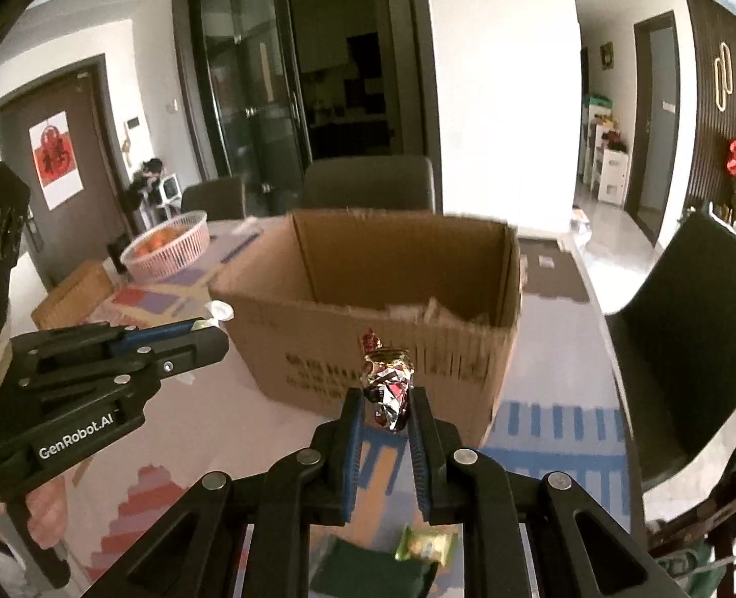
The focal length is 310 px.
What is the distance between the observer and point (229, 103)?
1540 mm

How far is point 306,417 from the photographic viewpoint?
0.983 feet

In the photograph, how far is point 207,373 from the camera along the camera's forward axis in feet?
1.20

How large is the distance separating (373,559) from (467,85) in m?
1.40

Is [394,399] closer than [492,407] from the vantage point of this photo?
Yes

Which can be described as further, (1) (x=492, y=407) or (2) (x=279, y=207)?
(2) (x=279, y=207)

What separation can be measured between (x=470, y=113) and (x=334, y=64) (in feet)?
7.19

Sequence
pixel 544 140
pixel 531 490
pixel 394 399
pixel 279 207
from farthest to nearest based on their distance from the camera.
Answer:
pixel 279 207 > pixel 544 140 > pixel 394 399 > pixel 531 490

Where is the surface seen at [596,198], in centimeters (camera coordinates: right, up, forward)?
(250.8, 115.1, 268.1)

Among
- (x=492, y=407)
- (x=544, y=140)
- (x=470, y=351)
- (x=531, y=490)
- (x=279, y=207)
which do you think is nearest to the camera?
(x=531, y=490)

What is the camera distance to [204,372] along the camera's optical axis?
1.204 feet

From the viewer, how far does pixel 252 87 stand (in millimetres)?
1435

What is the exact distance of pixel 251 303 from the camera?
0.22m

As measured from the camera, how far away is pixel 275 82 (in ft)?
4.52

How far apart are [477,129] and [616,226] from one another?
2069 mm

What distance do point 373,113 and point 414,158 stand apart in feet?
8.06

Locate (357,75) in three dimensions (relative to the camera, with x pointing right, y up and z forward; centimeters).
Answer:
(-13.2, 215.8, 247.4)

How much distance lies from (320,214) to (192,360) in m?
0.23

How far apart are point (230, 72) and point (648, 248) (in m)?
3.31

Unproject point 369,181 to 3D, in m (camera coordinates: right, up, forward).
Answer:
(0.002, 0.305, 0.776)

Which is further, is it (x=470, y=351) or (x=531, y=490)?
(x=470, y=351)

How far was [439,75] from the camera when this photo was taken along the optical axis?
1018mm

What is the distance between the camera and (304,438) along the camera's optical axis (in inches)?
11.01
